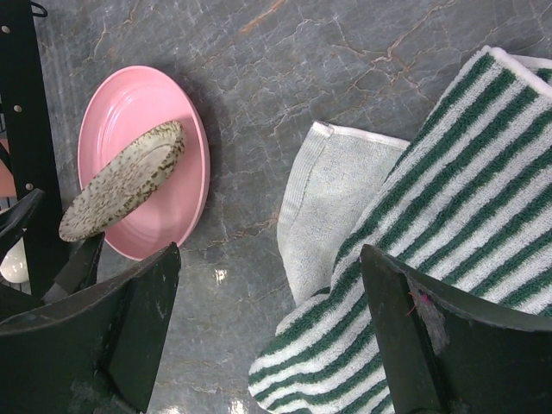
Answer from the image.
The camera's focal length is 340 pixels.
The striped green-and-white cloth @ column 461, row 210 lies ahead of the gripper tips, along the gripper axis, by 54 mm.
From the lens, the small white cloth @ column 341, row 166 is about 254 mm away.
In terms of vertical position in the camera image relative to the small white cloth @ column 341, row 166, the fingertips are further down.
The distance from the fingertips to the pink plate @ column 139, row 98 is 289 mm.
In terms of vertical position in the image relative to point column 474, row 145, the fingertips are further down.
